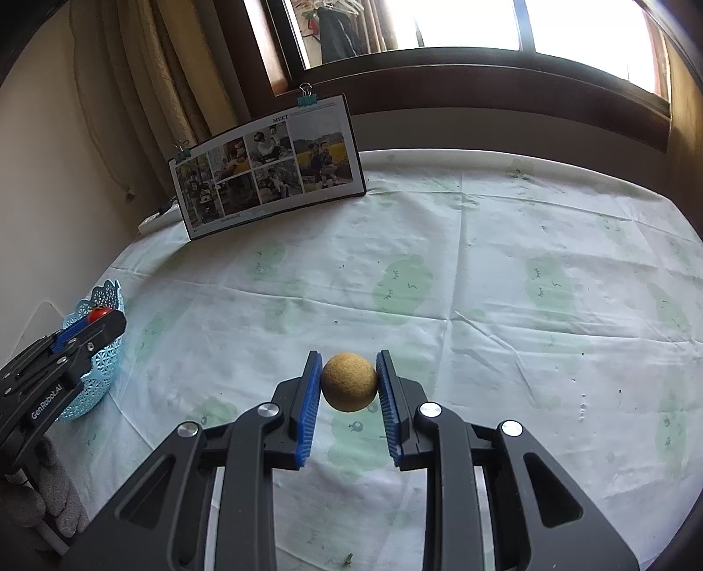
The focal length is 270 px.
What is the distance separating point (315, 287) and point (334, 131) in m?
0.218

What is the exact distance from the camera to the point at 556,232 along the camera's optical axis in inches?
8.36

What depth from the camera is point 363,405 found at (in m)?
0.107

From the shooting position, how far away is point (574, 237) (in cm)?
20.1

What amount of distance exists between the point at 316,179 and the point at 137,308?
310 millimetres

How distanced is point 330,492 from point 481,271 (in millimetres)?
193

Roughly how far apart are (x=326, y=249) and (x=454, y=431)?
0.229 m

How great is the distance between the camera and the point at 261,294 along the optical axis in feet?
0.809

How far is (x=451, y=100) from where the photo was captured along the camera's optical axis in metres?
0.499

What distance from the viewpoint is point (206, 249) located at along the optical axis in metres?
0.349

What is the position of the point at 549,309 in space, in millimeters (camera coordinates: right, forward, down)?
(149, 160, 15)

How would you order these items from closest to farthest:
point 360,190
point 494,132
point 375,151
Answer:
point 360,190 < point 375,151 < point 494,132

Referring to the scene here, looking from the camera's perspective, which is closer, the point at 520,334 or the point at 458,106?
the point at 520,334

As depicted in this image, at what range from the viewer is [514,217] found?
243 mm

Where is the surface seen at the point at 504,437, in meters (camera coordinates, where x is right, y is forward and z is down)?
(0.044, 0.058, 0.041)

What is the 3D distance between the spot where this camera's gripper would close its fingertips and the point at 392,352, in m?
0.052

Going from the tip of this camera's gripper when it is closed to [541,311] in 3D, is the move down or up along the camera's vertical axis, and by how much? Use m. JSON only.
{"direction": "up", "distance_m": 0.021}

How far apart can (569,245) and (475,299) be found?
13.2cm

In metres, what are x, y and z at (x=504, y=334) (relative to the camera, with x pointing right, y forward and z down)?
(0.105, 0.159, 0.030)

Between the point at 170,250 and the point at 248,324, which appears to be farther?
the point at 170,250

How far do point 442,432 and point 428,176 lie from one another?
35.1 cm

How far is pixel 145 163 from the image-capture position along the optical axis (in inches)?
27.39

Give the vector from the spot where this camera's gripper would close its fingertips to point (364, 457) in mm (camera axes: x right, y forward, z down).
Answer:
(7, -1, 55)

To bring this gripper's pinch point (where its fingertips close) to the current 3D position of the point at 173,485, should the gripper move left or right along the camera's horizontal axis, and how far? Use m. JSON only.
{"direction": "left", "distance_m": 0.043}

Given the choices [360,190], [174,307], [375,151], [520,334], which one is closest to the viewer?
[520,334]

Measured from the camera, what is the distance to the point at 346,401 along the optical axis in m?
0.104

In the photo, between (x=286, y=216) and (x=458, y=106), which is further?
(x=458, y=106)
